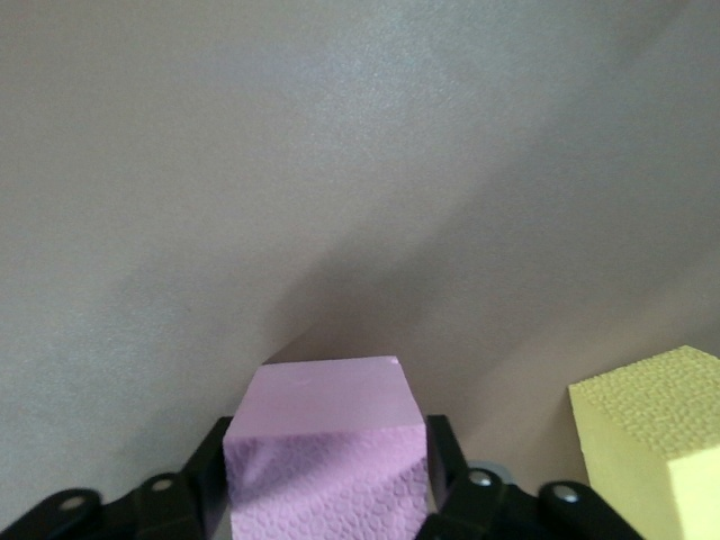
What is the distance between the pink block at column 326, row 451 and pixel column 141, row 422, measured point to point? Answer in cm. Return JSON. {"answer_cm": 10.6}
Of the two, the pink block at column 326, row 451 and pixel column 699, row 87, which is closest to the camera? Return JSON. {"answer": "pink block at column 326, row 451"}
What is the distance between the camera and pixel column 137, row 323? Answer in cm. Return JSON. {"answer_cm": 17.8}
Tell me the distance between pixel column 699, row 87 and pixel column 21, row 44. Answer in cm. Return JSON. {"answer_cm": 27.1}
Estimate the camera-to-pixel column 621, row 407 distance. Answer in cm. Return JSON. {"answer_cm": 17.7}
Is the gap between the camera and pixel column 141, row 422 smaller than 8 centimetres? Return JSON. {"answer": false}
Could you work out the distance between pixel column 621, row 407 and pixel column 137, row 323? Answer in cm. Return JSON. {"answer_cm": 20.2}
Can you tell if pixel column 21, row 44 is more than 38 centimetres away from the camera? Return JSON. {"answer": false}
